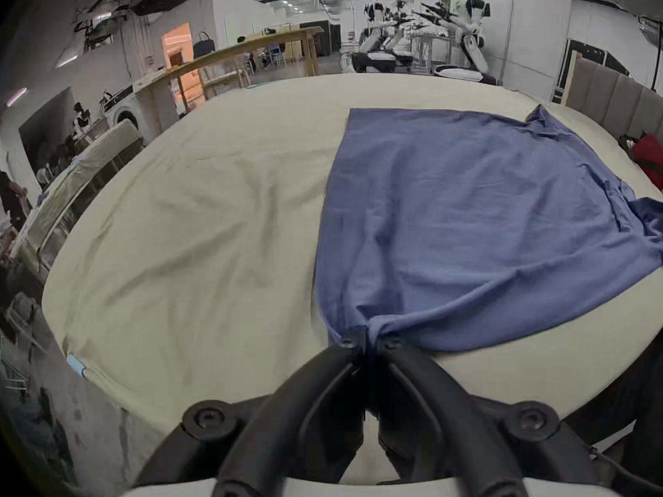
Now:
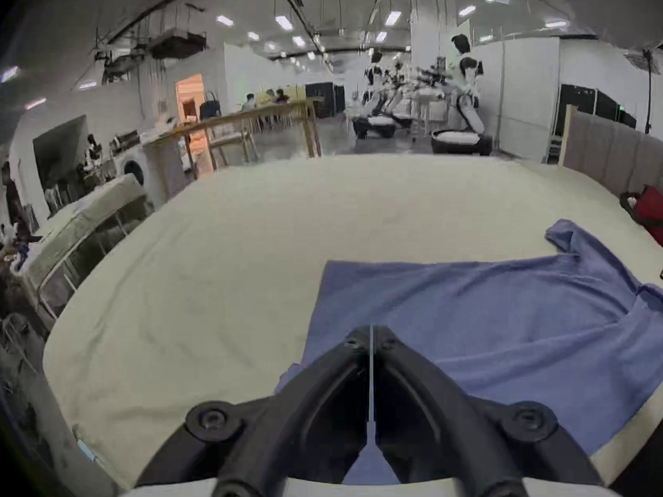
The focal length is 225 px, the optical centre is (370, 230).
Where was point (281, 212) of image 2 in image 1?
[293, 107]
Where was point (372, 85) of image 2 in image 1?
[373, 21]
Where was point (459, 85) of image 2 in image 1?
[465, 23]
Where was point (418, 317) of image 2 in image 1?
[437, 161]
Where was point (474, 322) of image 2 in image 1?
[488, 170]
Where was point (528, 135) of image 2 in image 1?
[532, 80]
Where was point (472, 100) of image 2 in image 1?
[477, 40]
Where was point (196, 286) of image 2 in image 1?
[212, 162]
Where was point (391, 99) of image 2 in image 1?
[391, 37]
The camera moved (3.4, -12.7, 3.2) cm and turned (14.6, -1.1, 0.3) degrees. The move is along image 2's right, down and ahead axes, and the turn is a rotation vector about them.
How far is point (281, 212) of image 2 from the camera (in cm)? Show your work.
In image 1: (293, 107)
Lens distortion: too large to triangulate
Depth by eye: about 51.6 cm
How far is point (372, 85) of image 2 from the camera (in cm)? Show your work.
In image 1: (373, 21)
Lens distortion: too large to triangulate
Depth by eye: about 307.6 cm
